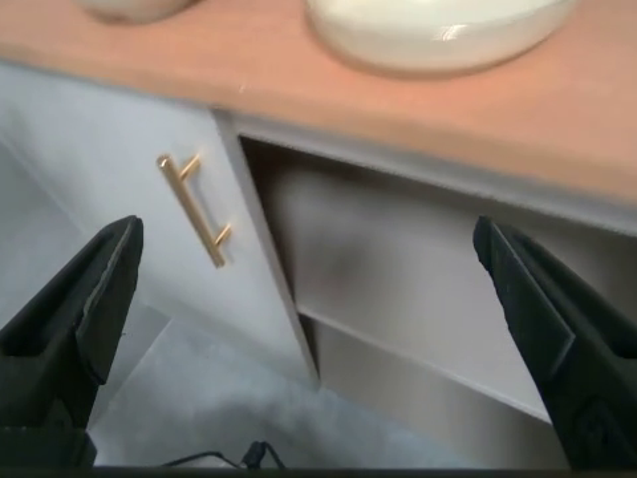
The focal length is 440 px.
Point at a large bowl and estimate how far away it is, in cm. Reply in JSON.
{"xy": [401, 35], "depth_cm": 20.8}
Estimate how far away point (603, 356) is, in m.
0.078
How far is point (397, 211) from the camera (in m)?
0.600
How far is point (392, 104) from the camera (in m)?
0.205
